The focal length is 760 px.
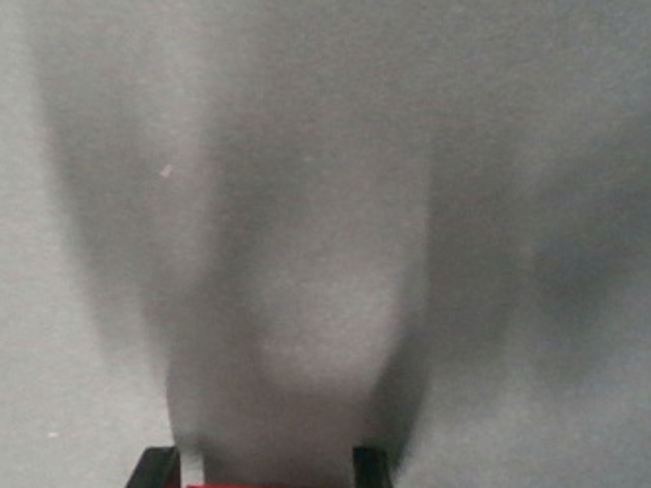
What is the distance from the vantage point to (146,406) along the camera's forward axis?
0.156 meters

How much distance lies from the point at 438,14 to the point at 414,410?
7.7cm

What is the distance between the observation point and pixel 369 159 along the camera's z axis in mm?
138

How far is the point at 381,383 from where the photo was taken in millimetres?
153

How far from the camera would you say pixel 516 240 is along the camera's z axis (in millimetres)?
142

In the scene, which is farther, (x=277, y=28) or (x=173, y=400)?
(x=173, y=400)

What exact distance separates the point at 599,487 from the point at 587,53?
0.289ft

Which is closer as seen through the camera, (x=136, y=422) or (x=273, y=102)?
(x=273, y=102)

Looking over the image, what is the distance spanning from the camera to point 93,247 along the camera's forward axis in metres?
0.145

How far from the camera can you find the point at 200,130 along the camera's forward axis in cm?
13.7

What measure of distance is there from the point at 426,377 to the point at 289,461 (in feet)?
0.113

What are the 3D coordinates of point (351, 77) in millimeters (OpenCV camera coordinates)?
(5, -29, 133)

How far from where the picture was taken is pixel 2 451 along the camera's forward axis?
162 millimetres

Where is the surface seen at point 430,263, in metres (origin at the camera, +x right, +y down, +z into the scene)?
(0.020, 0.004, 0.144)

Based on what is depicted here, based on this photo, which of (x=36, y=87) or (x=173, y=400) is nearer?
(x=36, y=87)

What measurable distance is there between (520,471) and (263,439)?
5.3 centimetres

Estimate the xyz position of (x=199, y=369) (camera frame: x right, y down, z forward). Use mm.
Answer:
(-26, 25, 153)

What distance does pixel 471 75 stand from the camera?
0.132 m

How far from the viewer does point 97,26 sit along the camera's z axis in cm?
13.2

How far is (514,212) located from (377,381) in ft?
0.141

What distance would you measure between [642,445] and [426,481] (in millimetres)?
44
